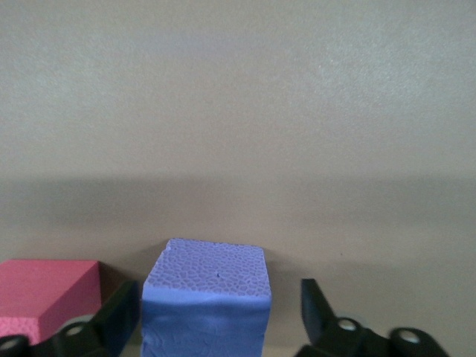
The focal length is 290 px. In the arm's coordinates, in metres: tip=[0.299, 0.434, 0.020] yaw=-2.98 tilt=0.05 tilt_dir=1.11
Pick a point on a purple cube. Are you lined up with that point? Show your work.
Purple cube: pixel (207, 297)
Going straight down, the gripper lands at: (220, 284)
Error right in the image ≈ -0.003 m
Error up in the image ≈ 0.013 m, after correcting for the viewing angle (in raw pixels, the point is below the landing spot)
Image right, in the arm's axes = (cos(yaw), sin(yaw)) = (cos(-2.98), sin(-2.98)) = (-0.987, -0.161)
Image up, in the arm's axes = (-sin(yaw), cos(yaw)) = (0.161, -0.987)
Move = error right × image right + error up × image up = -0.003 × (-0.987, -0.161) + 0.013 × (0.161, -0.987) = (0.005, -0.012) m
Goal = tip + move = (0.299, 0.434) + (0.005, -0.012) = (0.304, 0.422) m
Length of the move = √(0.005² + (-0.012)²) = 0.013 m
Lined up (within 0.02 m)? 0.013 < 0.02, so yes
